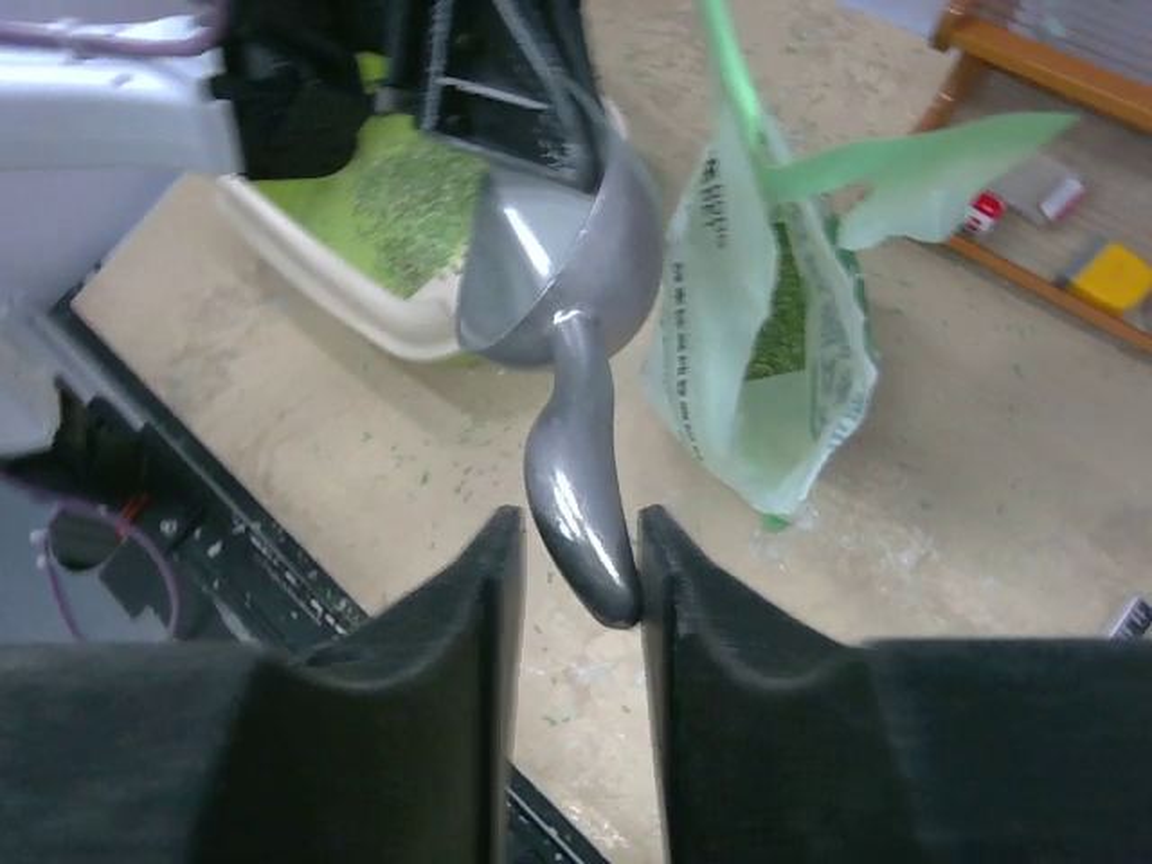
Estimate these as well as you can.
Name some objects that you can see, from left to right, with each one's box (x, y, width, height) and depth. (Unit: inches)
white plastic bin: [218, 176, 243, 186], 21.5 in
clear plastic bag: [643, 0, 432, 517], 19.7 in
wooden rack: [916, 0, 236, 355], 17.1 in
yellow sponge: [1058, 238, 94, 79], 20.1 in

